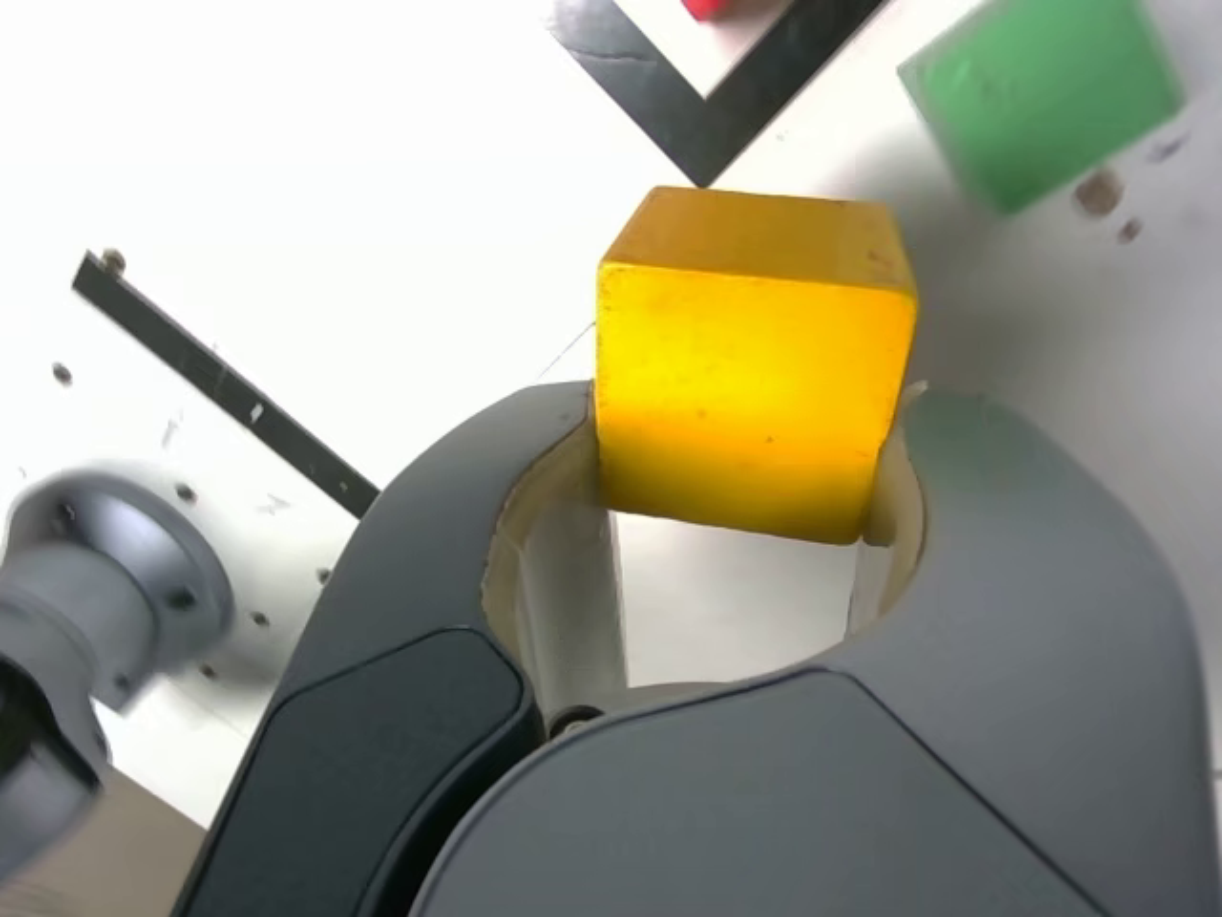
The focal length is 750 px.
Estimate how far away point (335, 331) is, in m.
0.270
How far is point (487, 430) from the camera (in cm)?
10.5
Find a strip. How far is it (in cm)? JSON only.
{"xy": [216, 384], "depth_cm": 29.1}
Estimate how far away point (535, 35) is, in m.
0.211
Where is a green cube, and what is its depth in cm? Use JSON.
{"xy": [1043, 90], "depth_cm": 15.9}
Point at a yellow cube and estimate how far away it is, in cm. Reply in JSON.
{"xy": [751, 365], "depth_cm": 9.5}
